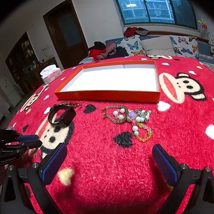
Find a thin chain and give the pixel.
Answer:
[72, 104]

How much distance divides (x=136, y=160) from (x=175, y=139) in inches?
2.75

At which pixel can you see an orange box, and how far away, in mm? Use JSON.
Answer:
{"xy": [108, 96], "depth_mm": 228}

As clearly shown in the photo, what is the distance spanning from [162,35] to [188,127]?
1.974 metres

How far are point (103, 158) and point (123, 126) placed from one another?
2.65 inches

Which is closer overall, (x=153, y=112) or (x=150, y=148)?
(x=150, y=148)

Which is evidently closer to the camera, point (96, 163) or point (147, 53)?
point (96, 163)

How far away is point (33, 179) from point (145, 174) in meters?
0.122

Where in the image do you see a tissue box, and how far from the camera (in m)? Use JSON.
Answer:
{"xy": [51, 75], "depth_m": 0.500}

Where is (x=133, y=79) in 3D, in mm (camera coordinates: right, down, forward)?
(75, -79, 281)

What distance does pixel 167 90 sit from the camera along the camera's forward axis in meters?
0.217

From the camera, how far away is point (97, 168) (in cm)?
12.4

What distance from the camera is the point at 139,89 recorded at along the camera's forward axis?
238mm

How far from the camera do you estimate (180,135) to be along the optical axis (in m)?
0.126

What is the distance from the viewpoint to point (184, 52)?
1.152 meters

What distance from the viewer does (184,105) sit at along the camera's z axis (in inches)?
6.60

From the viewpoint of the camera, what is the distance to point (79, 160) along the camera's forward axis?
139mm

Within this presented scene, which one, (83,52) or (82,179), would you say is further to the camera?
(83,52)

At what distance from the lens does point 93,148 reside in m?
0.151

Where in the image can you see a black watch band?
[62,117]

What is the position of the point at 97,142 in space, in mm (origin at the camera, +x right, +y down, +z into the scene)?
(-16, 58, 159)
